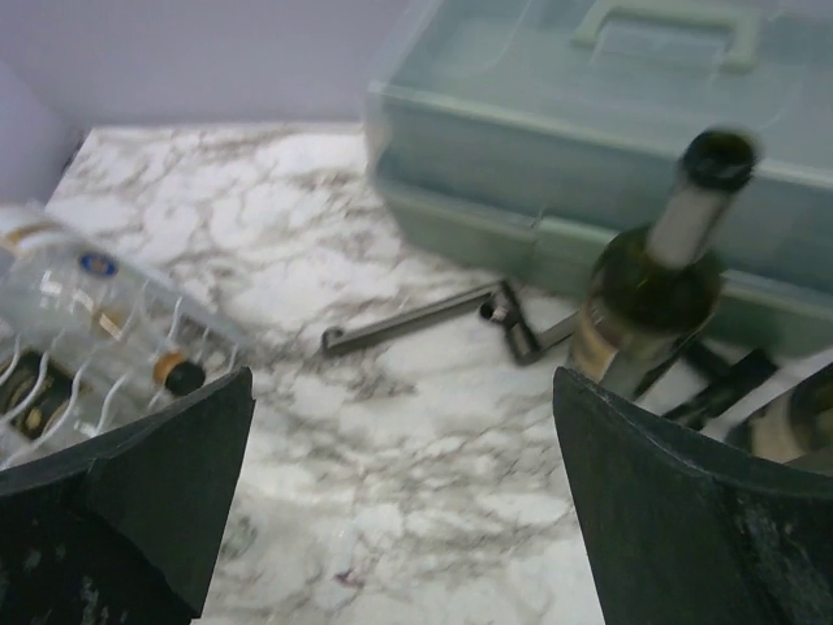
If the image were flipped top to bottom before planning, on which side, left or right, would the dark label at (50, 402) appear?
left

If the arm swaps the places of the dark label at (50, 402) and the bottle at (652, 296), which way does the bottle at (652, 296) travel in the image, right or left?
left

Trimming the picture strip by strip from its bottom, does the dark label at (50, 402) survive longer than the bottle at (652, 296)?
no

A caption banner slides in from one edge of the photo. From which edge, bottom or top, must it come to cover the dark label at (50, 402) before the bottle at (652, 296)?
bottom

